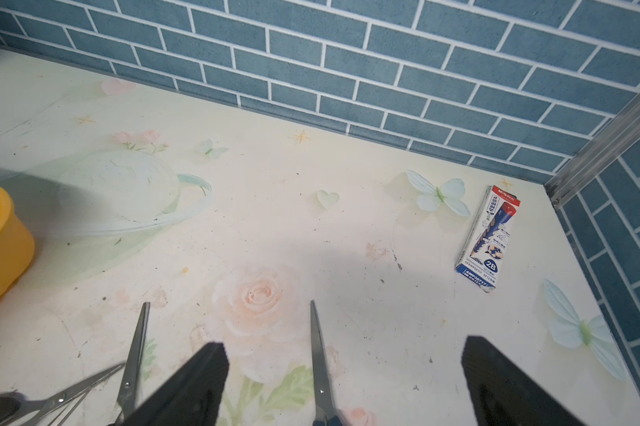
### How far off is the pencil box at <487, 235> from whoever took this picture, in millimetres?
Estimated at 389 mm.

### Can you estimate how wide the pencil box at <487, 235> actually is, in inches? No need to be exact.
Looks like 2 in.

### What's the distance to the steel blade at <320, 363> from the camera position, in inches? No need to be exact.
Approximately 11 in.

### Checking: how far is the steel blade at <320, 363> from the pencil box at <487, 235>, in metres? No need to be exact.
Looks like 0.29 m.

